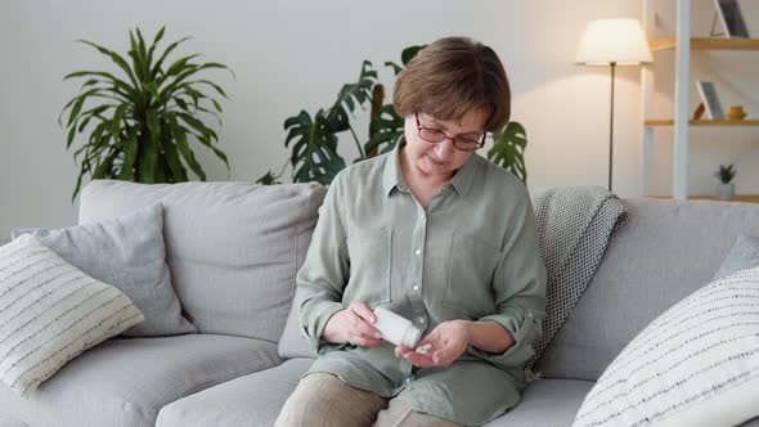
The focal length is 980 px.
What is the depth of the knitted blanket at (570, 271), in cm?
204.9
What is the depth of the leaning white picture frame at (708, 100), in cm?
426.6
